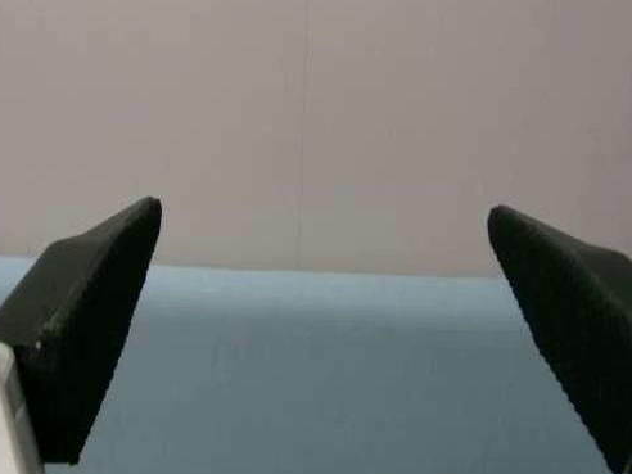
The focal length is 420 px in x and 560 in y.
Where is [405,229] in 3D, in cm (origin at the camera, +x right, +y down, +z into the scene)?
(16.6, -1.1, 79.5)

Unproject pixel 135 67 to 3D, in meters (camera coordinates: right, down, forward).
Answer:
(-0.322, -0.226, 0.712)

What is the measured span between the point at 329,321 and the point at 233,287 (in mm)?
160

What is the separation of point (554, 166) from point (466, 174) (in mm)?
166

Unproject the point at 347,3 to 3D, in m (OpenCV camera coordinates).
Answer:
(0.055, -0.313, 0.736)

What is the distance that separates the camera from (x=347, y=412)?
0.667 metres

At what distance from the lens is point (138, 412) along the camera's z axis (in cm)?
64.4

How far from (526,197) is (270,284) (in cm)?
49.8

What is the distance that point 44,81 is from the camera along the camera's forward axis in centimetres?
69.6

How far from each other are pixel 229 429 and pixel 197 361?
96 millimetres

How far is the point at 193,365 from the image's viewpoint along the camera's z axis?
64.7cm

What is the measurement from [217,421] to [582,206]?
0.728 metres

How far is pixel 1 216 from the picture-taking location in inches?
28.05

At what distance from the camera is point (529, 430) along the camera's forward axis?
685 mm

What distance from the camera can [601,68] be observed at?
0.789 meters

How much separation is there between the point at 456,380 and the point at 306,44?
49.4 cm

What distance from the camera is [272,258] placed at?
0.779 metres

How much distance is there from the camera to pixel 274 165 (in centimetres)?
75.8
